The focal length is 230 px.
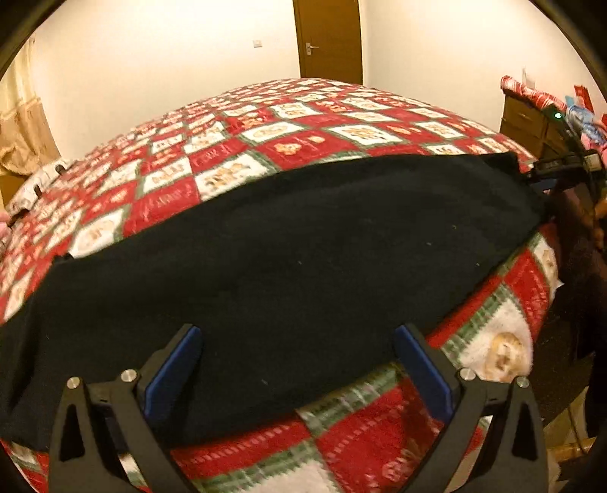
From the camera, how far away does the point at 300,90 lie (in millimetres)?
703

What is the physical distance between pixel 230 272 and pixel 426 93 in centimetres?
264.6

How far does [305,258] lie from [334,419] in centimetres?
9.0

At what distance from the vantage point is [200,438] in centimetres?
8.1

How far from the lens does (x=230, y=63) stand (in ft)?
5.151

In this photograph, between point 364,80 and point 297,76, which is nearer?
point 297,76

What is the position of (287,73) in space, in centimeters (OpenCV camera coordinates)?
(-10.2, -198.4, 190.3)

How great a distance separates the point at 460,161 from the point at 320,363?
26.7 cm

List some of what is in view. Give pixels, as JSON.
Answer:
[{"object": "curtain", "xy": [19, 132]}, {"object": "wooden dresser", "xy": [527, 117]}, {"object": "brown door", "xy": [327, 38]}]

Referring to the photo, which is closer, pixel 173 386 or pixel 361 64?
pixel 173 386

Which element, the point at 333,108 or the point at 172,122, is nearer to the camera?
the point at 333,108

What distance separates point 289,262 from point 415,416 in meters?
0.113

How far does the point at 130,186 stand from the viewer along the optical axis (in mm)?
271

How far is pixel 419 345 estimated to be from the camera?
3.28 inches

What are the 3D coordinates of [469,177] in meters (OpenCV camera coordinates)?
(0.185, -0.087, 0.188)

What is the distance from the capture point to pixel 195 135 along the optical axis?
0.412 metres

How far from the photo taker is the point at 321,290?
12.4 cm

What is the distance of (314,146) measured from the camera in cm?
24.9
